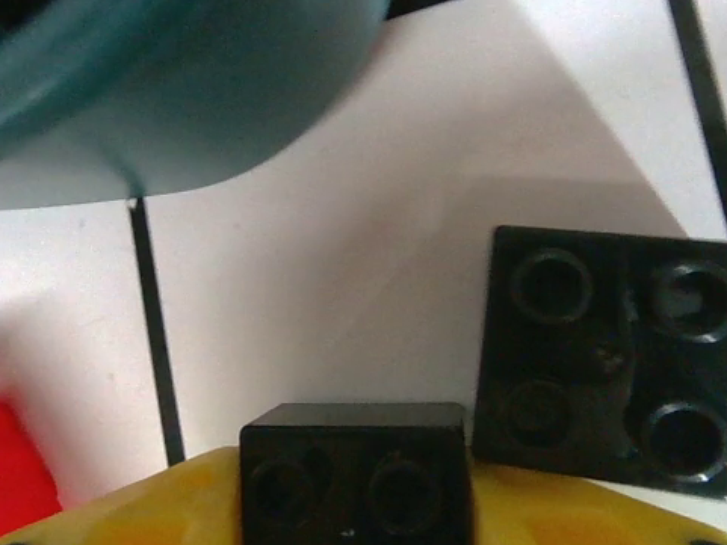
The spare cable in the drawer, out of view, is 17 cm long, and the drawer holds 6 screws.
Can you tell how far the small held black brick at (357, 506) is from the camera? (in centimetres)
8 cm
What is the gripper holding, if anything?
The gripper is holding a black toy brick.
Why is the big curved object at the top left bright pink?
It isn't pink; it's teal.
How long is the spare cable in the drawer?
The spare cable is 17 cm long.
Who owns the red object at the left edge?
Can't tell from the photo.
